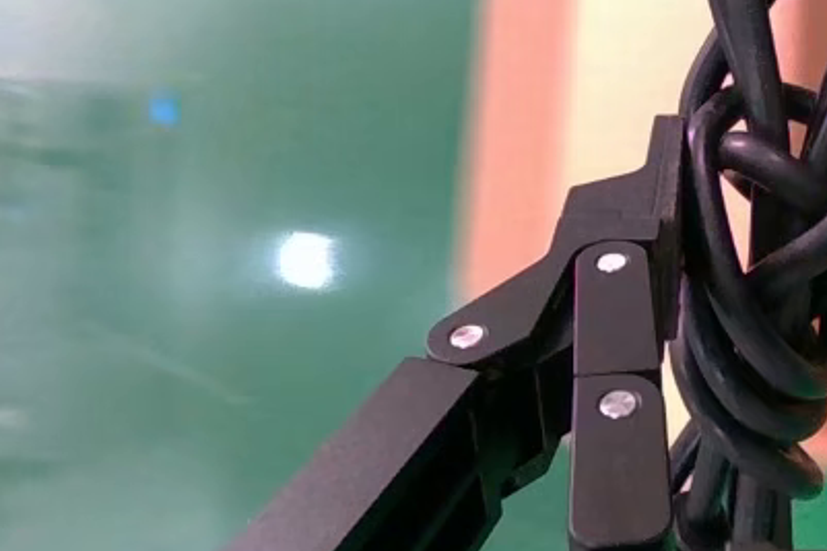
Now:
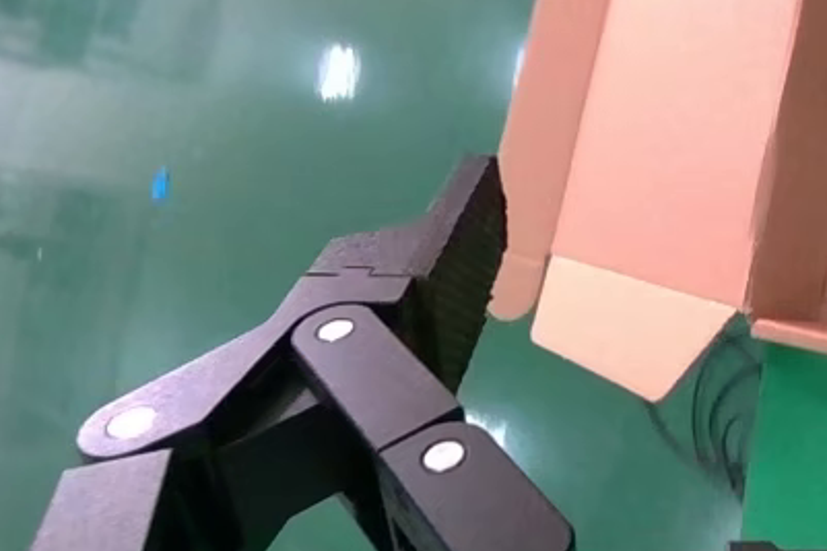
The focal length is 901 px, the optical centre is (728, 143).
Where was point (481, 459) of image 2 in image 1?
on the gripper
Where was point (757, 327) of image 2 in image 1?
hidden
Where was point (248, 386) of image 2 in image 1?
on the gripper
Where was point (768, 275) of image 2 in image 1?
hidden
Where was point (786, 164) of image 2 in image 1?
hidden
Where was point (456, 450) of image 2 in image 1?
on the gripper
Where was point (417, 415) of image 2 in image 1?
on the gripper
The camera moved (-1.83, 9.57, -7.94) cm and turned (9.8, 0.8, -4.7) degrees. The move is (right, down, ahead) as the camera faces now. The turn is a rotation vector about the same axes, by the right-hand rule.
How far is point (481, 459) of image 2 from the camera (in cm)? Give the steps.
Same point in image 1: it moves with the camera, so can't triangulate
Estimated depth: about 9.1 cm
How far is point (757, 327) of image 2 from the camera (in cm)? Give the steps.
Same point in image 1: hidden, so can't triangulate
Estimated depth: about 37.3 cm
